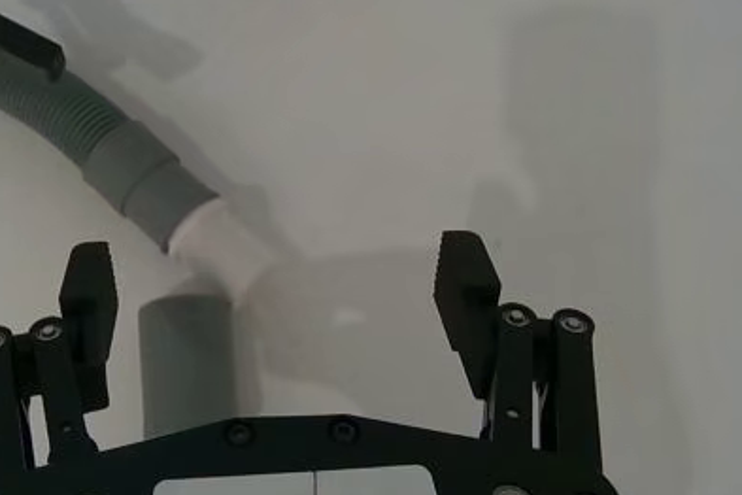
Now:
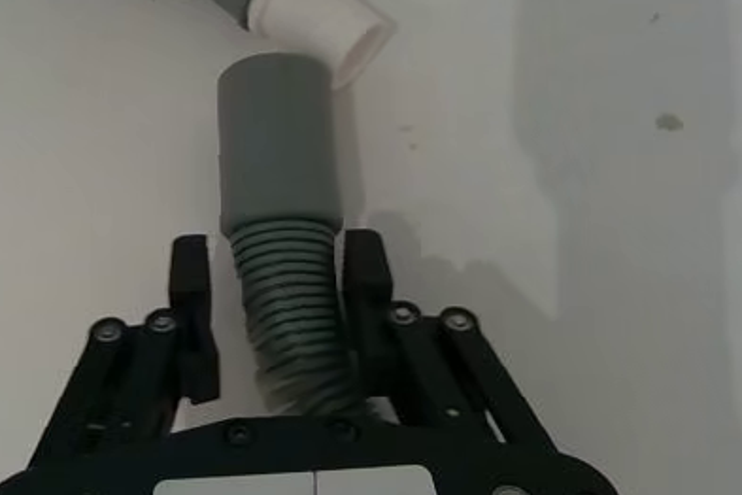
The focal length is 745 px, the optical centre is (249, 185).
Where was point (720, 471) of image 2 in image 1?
out of view
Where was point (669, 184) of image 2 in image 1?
hidden
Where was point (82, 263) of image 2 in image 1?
out of view
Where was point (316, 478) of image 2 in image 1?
on the gripper
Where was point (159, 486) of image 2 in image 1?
on the gripper
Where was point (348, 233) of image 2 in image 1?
hidden
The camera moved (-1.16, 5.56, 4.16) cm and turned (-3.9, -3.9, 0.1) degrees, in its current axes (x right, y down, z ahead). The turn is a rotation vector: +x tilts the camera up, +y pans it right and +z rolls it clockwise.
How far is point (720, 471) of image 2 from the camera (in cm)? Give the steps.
Same point in image 1: out of view, so can't triangulate
Depth by eye: about 13.1 cm
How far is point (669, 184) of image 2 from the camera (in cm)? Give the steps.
Same point in image 1: hidden, so can't triangulate
Depth by eye: about 14.8 cm
